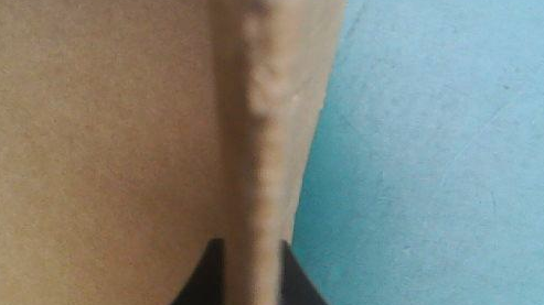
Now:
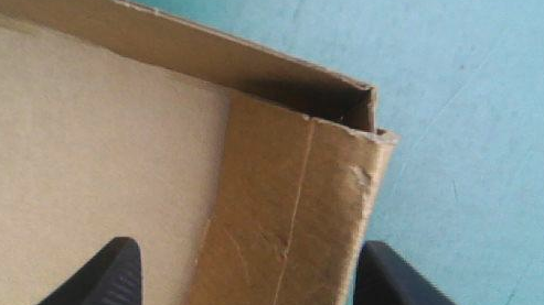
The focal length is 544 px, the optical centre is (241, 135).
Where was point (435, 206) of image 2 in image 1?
[486, 216]
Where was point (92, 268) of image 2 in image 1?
on the gripper
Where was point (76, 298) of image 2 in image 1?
on the gripper
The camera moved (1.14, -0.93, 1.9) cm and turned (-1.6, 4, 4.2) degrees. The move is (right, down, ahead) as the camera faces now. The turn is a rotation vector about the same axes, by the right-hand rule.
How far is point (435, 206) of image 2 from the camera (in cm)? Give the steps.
Same point in image 1: (486, 216)
Lens distortion: small
With the camera's turn undone = (486, 216) rotated by (1.6, -4, -4.2) degrees = (445, 182)
Disparity in y = 182 − 206 = -24 px
Pixels from centre = 182 − 135 = 47 px
Depth = (focal length × move down − pixels from centre × move ahead) / disparity = (544 × (-0.93) − 47 × 1.9) / (-24) = (-505.92 − 89.3) / (-24) = -595.22 / (-24) = 24.8 cm
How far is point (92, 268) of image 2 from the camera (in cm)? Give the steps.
Same point in image 1: it moves with the camera, so can't triangulate
Depth by eye ≈ 10.1 cm
